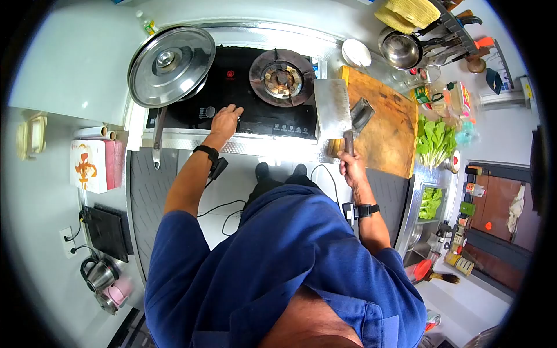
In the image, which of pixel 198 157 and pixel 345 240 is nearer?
pixel 345 240

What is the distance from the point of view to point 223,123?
50.6 cm

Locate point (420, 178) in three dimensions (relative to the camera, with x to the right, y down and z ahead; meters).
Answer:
(0.835, 0.046, 0.753)

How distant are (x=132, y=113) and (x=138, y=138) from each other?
125 mm

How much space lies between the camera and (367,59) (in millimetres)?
602

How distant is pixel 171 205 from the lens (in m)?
0.316

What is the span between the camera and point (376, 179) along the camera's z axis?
3.828 feet

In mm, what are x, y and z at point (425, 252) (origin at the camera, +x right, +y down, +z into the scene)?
(1091, 586, 823)

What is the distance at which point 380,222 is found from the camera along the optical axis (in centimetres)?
41.3

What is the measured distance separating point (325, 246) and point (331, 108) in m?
0.405

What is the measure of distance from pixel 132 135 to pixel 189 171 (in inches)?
19.69

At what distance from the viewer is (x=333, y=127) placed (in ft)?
1.660

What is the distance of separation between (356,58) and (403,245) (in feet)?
3.372

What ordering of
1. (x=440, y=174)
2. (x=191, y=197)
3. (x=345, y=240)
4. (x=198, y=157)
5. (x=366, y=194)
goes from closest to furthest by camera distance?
(x=345, y=240)
(x=191, y=197)
(x=198, y=157)
(x=366, y=194)
(x=440, y=174)

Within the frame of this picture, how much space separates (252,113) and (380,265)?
60.0cm

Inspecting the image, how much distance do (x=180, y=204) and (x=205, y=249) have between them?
11.2 cm

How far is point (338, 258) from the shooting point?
0.747ft

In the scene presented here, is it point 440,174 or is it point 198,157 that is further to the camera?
point 440,174

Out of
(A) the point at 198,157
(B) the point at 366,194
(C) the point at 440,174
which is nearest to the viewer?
(A) the point at 198,157

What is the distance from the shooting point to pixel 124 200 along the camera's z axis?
1.942 ft

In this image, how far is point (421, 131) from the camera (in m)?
0.657

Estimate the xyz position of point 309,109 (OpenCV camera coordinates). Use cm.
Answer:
(14.0, -23.5, 65.0)
